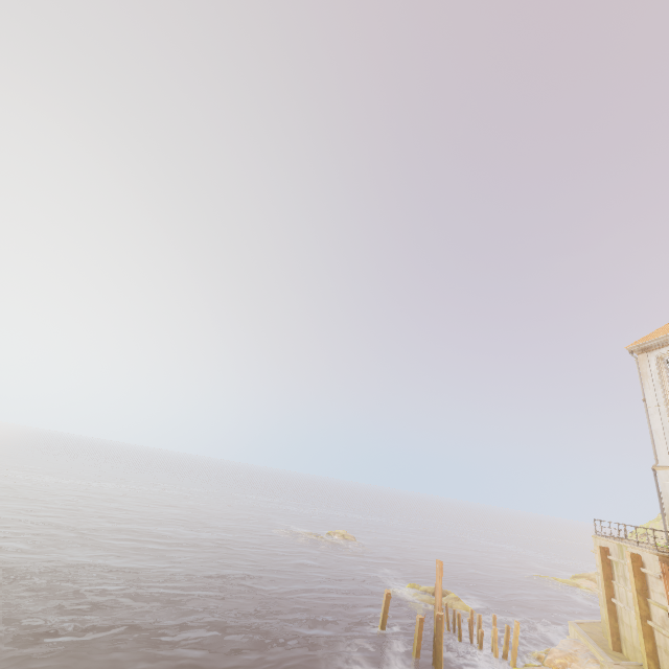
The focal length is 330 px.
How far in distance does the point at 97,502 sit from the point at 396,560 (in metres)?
47.7

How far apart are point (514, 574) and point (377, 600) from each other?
120 feet

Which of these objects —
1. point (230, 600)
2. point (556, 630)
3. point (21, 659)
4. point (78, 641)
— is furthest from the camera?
point (556, 630)

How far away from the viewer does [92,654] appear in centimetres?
1636

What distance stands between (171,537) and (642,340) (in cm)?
5074

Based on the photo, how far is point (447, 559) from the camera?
56.2 metres

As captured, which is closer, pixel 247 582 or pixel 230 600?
pixel 230 600

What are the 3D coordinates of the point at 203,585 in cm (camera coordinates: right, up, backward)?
(-1068, -2047, -2723)

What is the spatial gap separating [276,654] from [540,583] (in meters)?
49.4

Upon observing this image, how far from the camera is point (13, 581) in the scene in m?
22.4

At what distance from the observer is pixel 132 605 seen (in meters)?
21.9

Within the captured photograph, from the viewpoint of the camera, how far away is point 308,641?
21266 mm

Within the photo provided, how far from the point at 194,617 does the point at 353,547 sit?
34.0m

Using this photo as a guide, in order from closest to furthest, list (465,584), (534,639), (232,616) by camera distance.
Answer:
(232,616) → (534,639) → (465,584)

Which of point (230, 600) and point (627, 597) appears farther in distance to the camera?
point (230, 600)

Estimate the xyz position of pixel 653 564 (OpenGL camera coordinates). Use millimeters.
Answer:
(15484, -11176, -16219)

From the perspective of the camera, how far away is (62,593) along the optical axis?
21969 mm

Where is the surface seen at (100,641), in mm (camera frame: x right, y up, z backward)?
(-12255, -16094, -17547)

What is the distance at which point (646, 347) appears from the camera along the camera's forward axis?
2391cm

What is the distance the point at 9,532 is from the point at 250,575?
76.9 ft

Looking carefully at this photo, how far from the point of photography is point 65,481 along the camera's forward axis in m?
69.4

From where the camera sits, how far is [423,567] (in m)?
47.7

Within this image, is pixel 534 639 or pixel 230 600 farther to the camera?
pixel 534 639
